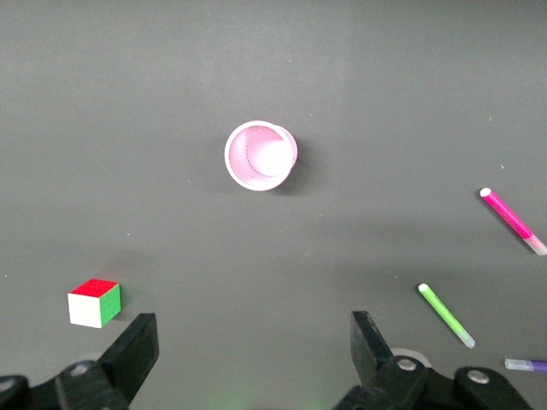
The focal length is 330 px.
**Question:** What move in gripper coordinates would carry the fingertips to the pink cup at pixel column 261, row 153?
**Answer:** 0.014 meters left, 0.117 meters up, 0.365 meters forward

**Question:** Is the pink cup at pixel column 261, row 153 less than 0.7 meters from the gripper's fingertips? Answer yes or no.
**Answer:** yes

